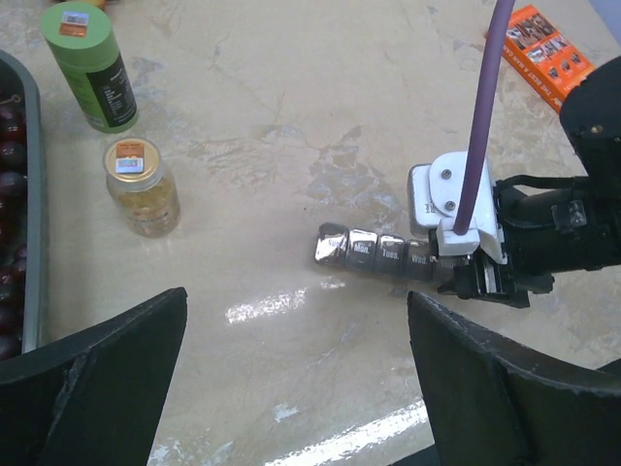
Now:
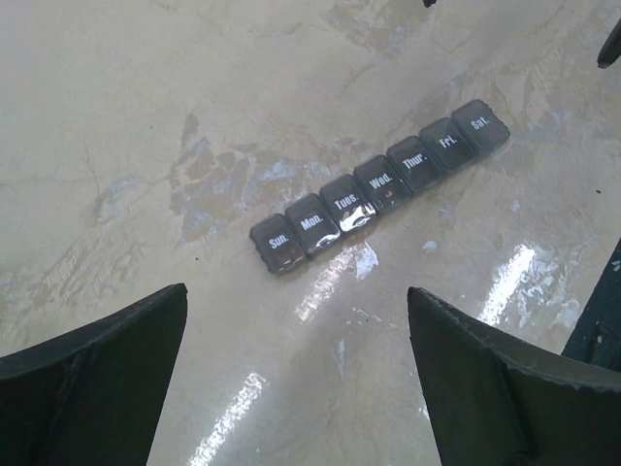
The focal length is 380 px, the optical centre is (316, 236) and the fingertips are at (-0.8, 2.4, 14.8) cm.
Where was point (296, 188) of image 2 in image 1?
[389, 219]
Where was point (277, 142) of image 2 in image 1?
[397, 185]
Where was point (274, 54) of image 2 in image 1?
[429, 135]
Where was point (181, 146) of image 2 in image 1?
[341, 139]
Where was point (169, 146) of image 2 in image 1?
[334, 133]
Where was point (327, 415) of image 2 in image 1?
[317, 355]
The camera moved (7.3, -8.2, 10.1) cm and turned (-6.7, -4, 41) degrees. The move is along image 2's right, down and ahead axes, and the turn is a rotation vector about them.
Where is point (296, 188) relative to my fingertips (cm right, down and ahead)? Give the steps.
In image 1: (389, 219)
Lens distortion: small
Corrected for the turn = (389, 219) rotated by (6.7, 4, -41) degrees = (371, 122)
Disparity in x = 371 - 296 = 75 px
Pixels from centre = 371 - 316 = 55 px
Depth = (focal length * move right - pixels from centre * move ahead) / disparity = (380 * 7.3 - 55 * 10.1) / 75 = (2774 - 555.5) / 75 = 2218.5 / 75 = 29.6 cm
Right of the camera = (x - centre x) * depth / focal length = (296 - 316) * 29.6 / 380 = -1.6 cm
Down from the camera = (y - centre y) * depth / focal length = (188 - 236) * 29.6 / 380 = -3.7 cm
From the fingertips = (right, down, depth) - fingertips = (-1.6, -3.7, 29.6) - (-0.8, 2.4, 14.8) = (-0.8, -6.1, 14.8) cm
Between the fingers? no
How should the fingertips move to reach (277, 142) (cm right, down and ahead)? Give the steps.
In image 1: (397, 185)
Lens distortion: small
Corrected for the turn = (397, 185) rotated by (6.7, 4, -41) degrees = (354, 89)
Disparity in x = 354 - 277 = 77 px
Pixels from centre = 354 - 316 = 38 px
Depth = (focal length * move right - pixels from centre * move ahead) / disparity = (380 * 7.3 - 38 * 10.1) / 77 = (2774 - 383.8) / 77 = 2390.2 / 77 = 31.0 cm
Right of the camera = (x - centre x) * depth / focal length = (277 - 316) * 31.0 / 380 = -3.2 cm
Down from the camera = (y - centre y) * depth / focal length = (142 - 236) * 31.0 / 380 = -7.7 cm
From the fingertips = (right, down, depth) - fingertips = (-3.2, -7.7, 31.0) - (-0.8, 2.4, 14.8) = (-2.4, -10.1, 16.2) cm
Between the fingers? no
